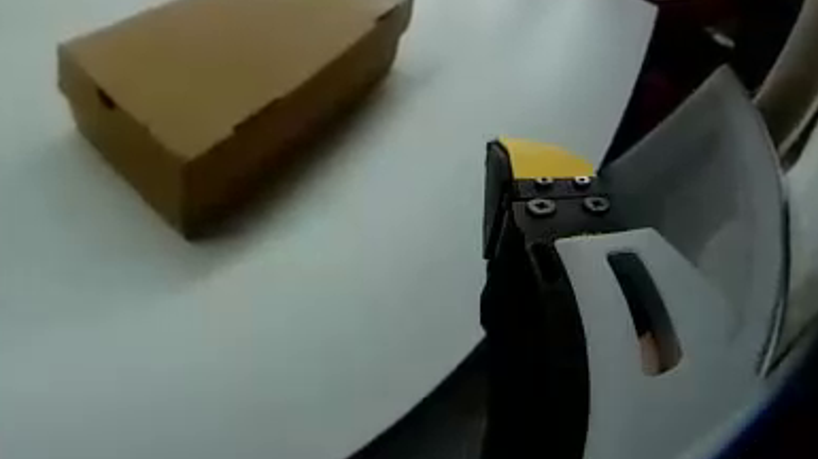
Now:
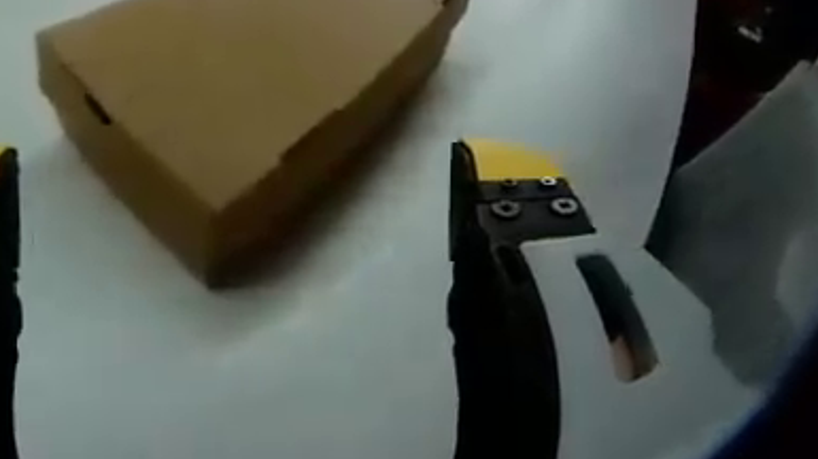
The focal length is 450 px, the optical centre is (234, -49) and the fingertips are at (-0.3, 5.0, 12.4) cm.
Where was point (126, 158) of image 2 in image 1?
[123, 138]
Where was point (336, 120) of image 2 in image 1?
[279, 106]
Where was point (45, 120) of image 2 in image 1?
[60, 114]
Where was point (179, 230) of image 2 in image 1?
[162, 191]
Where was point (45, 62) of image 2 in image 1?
[64, 67]
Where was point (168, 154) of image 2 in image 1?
[155, 127]
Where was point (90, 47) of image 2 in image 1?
[99, 55]
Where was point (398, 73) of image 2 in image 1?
[336, 75]
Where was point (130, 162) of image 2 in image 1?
[126, 141]
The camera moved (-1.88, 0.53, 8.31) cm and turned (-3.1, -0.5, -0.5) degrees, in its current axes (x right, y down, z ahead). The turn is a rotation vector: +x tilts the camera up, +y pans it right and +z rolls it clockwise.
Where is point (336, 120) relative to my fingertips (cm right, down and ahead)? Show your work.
Match in image 1: (279, 106)
Lens distortion: too large to triangulate
Depth: about 20.3 cm
Right of the camera: about 4.9 cm
Down from the camera: about 8.1 cm
From the fingertips = (right, down, depth) - fingertips = (4.9, 8.1, 20.3) - (-0.3, 5.0, 12.4) = (5.2, 3.1, 7.9) cm
Between the fingers? no
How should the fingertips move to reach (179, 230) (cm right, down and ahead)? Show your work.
Match in image 1: (162, 191)
Lens distortion: too large to triangulate
Depth: about 18.0 cm
Right of the camera: about -2.6 cm
Down from the camera: about 13.0 cm
From the fingertips = (right, down, depth) - fingertips = (-2.6, 13.0, 18.0) - (-0.3, 5.0, 12.4) = (-2.3, 8.0, 5.6) cm
Between the fingers? no
